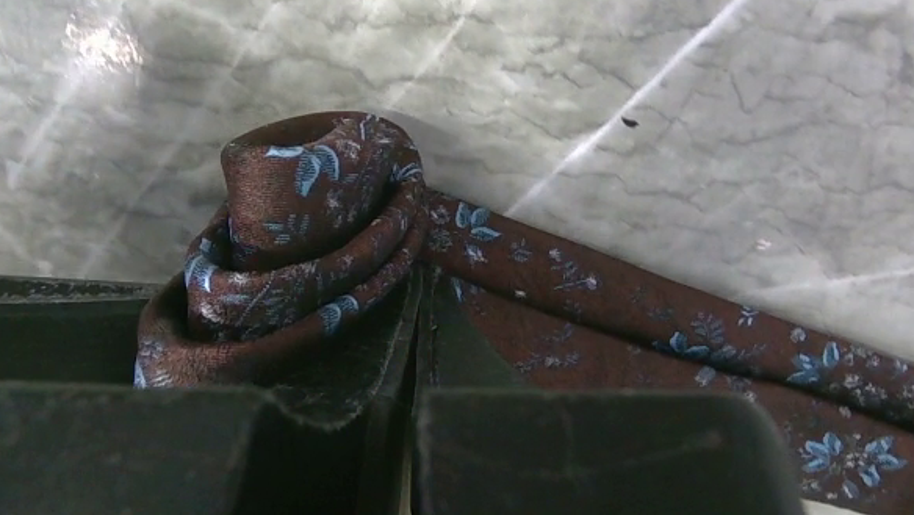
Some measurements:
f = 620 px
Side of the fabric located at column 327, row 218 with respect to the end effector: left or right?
From what I can see, left.
